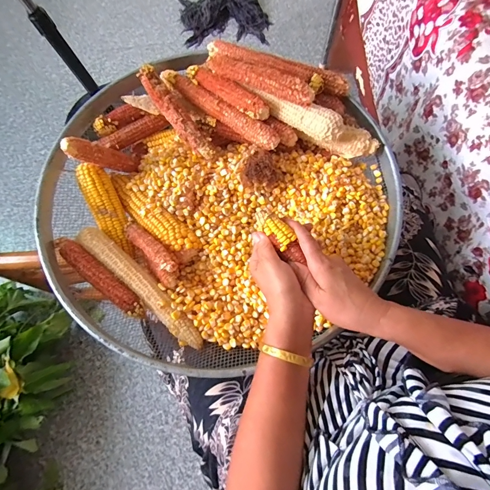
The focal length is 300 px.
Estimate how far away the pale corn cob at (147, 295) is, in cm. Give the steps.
Edges: (84, 228), (203, 345)
Actual size ~ 23.6 cm
Size in pixels = sqrt((203 - 84)**2 + (345 - 228)**2) = 167 px
Depth = focal length * actual size / size in pixels = 300 * 23.6 / 167 = 42.4 cm
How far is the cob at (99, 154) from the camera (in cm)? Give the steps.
Edges: (60, 142), (138, 168)
Actual size ~ 12.3 cm
Size in pixels = sqrt((138 - 60)**2 + (168 - 142)**2) = 82 px
Depth = focal length * actual size / size in pixels = 300 * 12.3 / 82 = 45.0 cm
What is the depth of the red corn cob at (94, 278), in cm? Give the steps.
Edges: (56, 239), (143, 316)
Actual size ~ 16.2 cm
Size in pixels = sqrt((143 - 56)**2 + (316 - 239)**2) = 116 px
Depth = focal length * actual size / size in pixels = 300 * 16.2 / 116 = 41.9 cm
